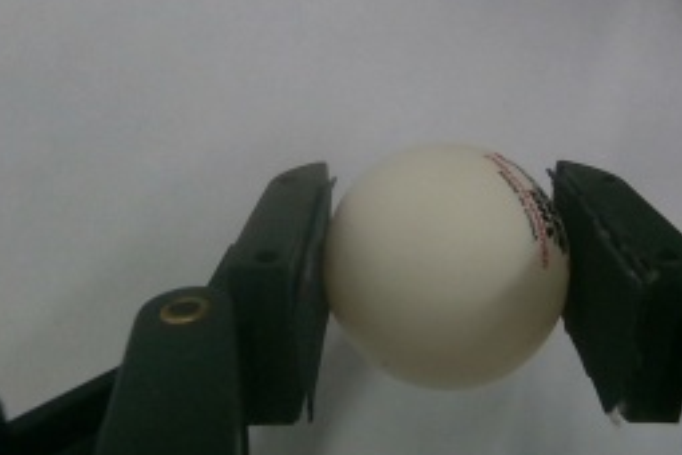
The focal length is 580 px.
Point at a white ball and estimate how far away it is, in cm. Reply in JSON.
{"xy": [445, 274], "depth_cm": 6.9}
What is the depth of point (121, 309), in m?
0.121
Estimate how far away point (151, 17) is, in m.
0.162
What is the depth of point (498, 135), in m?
0.173
